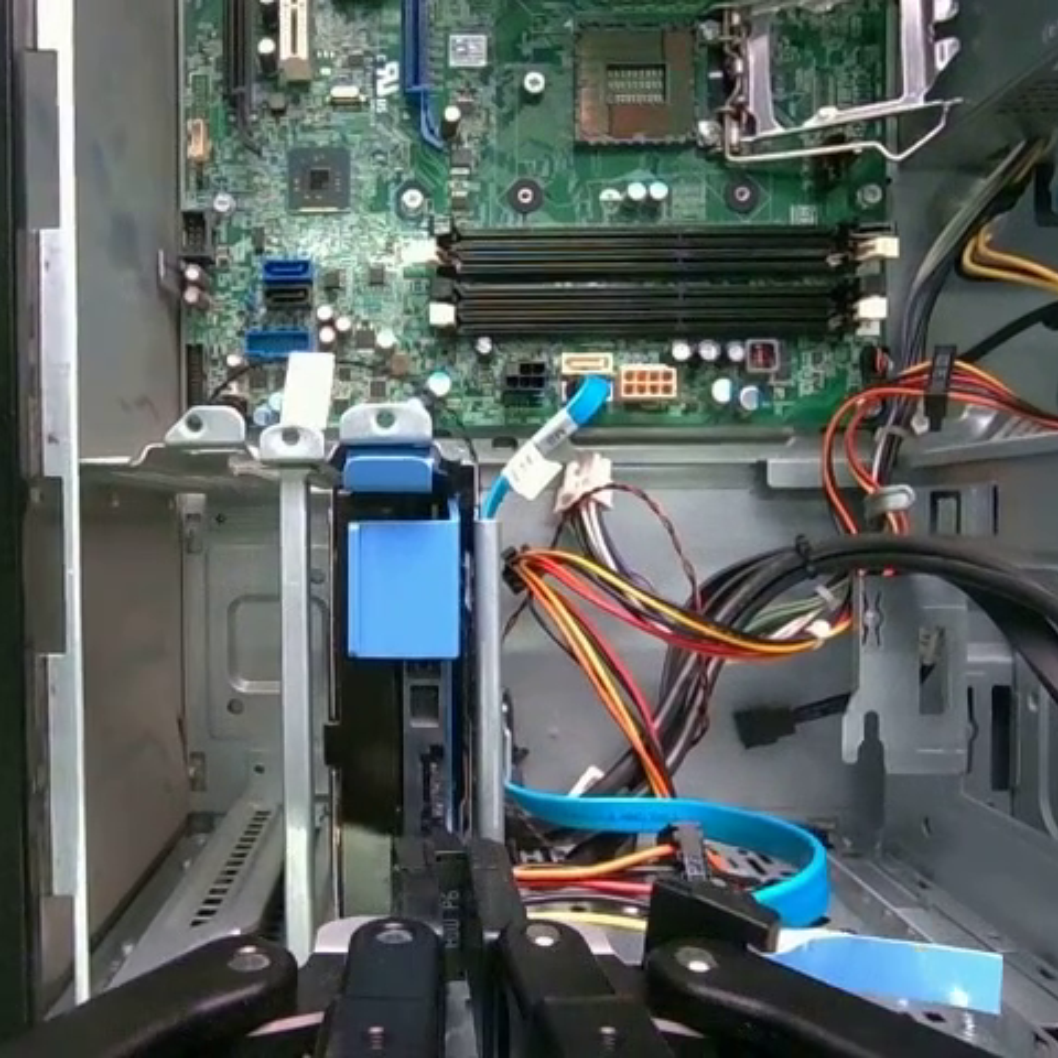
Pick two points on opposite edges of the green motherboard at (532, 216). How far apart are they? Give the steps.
Physical size ≈ 24.1 cm
Edge pixels: (184, 216), (882, 216)
Apparent size = 882 − 184 = 698 px
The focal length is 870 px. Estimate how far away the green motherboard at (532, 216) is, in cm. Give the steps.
Distance from the camera = focal length × physical size / apparent size = 870 × 24.1 / 698 = 30.0 cm
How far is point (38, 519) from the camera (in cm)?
15.6
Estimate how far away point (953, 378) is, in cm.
26.5
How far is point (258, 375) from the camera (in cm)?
30.4
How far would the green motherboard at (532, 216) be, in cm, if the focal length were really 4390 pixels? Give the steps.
Distance from the camera = focal length × physical size / apparent size = 4390 × 24.1 / 698 = 151.6 cm
